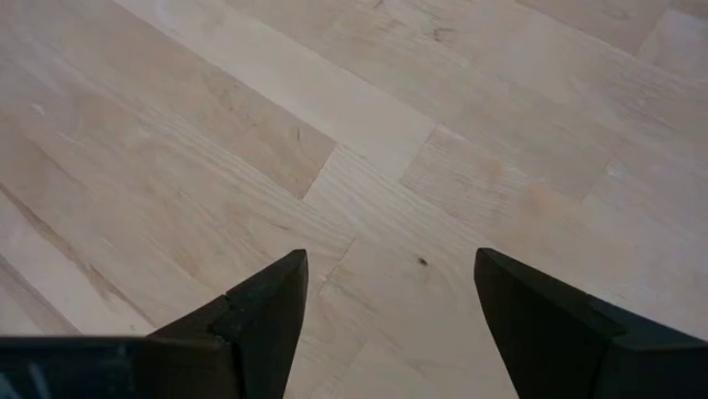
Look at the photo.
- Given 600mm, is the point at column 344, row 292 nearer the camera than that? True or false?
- True.
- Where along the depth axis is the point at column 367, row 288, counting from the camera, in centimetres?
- 23.9cm or so.
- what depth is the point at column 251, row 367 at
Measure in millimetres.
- About 65mm from the camera.
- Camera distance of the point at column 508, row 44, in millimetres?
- Maybe 233mm.
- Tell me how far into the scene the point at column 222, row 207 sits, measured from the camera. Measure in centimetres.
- About 26.6cm from the camera.
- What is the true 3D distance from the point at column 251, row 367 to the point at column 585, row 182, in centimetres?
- That's roughly 22.2cm.
